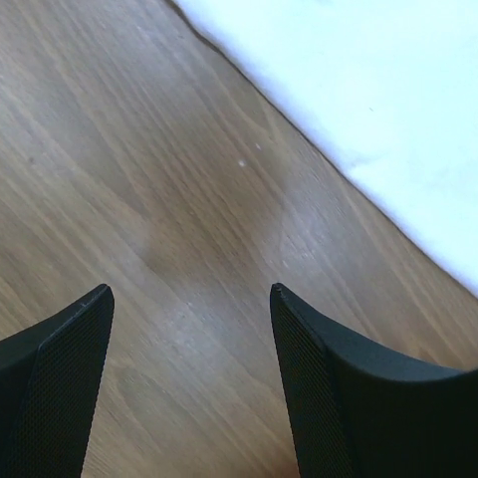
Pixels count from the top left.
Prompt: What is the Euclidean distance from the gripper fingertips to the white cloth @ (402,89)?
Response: 131 mm.

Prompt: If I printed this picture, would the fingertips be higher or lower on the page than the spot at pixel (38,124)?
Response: Lower.

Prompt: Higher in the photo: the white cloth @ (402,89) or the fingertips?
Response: The white cloth @ (402,89).

